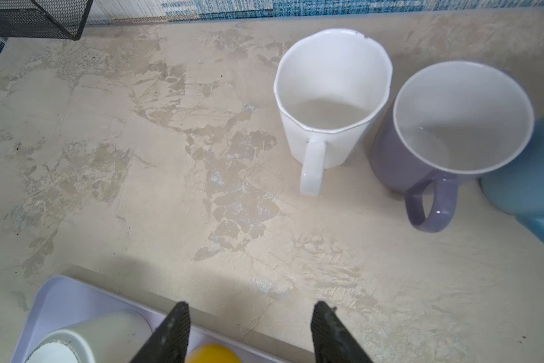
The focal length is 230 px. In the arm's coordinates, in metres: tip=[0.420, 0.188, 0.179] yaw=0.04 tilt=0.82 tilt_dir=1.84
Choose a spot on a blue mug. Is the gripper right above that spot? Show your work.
Blue mug: pixel (513, 193)
Going straight down, the gripper lands at: (283, 289)
Error right in the image ≈ 0.196 m
Error up in the image ≈ 0.074 m
Image right, in the arm's axes = (cos(yaw), sin(yaw)) = (cos(0.04), sin(0.04)) = (0.999, 0.040)
Image up, in the arm's axes = (-sin(yaw), cos(yaw)) = (-0.040, 0.999)
Move = error right × image right + error up × image up = 0.196 × (0.999, 0.040) + 0.074 × (-0.040, 0.999) = (0.193, 0.082) m
Target = tip + move = (0.420, 0.188) + (0.193, 0.082) = (0.613, 0.270) m
Length of the move = √(0.193² + 0.082²) = 0.210 m
Lined up (within 0.02 m)? 0.210 ≥ 0.02, so no
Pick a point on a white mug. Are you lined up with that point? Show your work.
White mug: pixel (333, 77)
Going straight down, the gripper lands at: (283, 289)
Error right in the image ≈ 0.062 m
Error up in the image ≈ 0.177 m
Image right, in the arm's axes = (cos(yaw), sin(yaw)) = (cos(0.04), sin(0.04)) = (0.999, 0.040)
Image up, in the arm's axes = (-sin(yaw), cos(yaw)) = (-0.040, 0.999)
Move = error right × image right + error up × image up = 0.062 × (0.999, 0.040) + 0.177 × (-0.040, 0.999) = (0.055, 0.179) m
Target = tip + move = (0.420, 0.188) + (0.055, 0.179) = (0.475, 0.367) m
Length of the move = √(0.055² + 0.179²) = 0.187 m
Lined up (within 0.02 m)? 0.187 ≥ 0.02, so no
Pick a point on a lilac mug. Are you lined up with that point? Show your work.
Lilac mug: pixel (455, 128)
Going straight down, the gripper lands at: (283, 289)
Error right in the image ≈ 0.180 m
Error up in the image ≈ 0.142 m
Image right, in the arm's axes = (cos(yaw), sin(yaw)) = (cos(0.04), sin(0.04)) = (0.999, 0.040)
Image up, in the arm's axes = (-sin(yaw), cos(yaw)) = (-0.040, 0.999)
Move = error right × image right + error up × image up = 0.180 × (0.999, 0.040) + 0.142 × (-0.040, 0.999) = (0.174, 0.149) m
Target = tip + move = (0.420, 0.188) + (0.174, 0.149) = (0.594, 0.337) m
Length of the move = √(0.174² + 0.149²) = 0.229 m
Lined up (within 0.02 m)? 0.229 ≥ 0.02, so no
